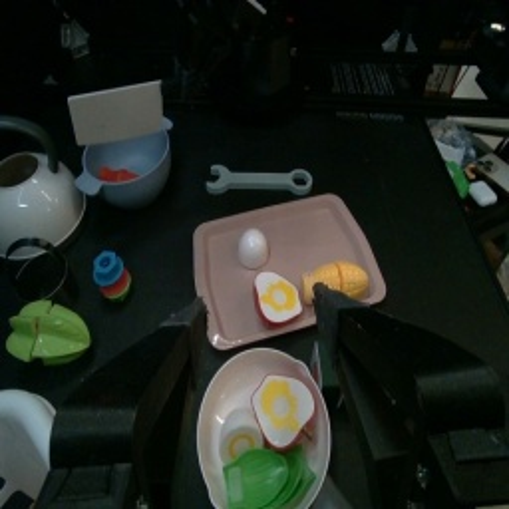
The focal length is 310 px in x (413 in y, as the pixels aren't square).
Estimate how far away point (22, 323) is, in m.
0.318
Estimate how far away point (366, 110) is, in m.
0.619
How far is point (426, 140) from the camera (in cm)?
57.3
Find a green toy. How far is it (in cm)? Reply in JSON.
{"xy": [46, 331], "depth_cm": 31.7}
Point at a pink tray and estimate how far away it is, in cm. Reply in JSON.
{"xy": [303, 235], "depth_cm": 44.2}
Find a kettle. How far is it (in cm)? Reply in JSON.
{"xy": [40, 197], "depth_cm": 38.7}
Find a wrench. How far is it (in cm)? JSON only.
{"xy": [299, 181], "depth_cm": 50.2}
